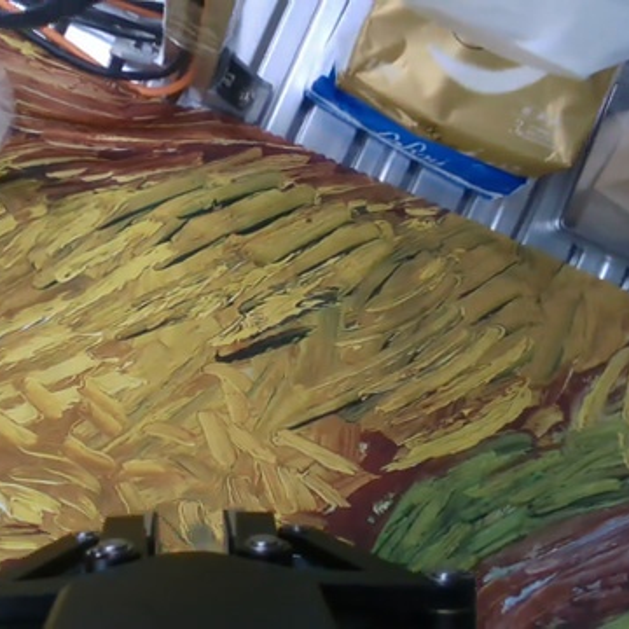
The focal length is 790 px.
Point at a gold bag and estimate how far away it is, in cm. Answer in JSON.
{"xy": [518, 123], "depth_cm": 42.9}
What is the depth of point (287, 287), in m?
0.50
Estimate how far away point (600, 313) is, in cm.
51.6
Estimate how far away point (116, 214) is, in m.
0.49
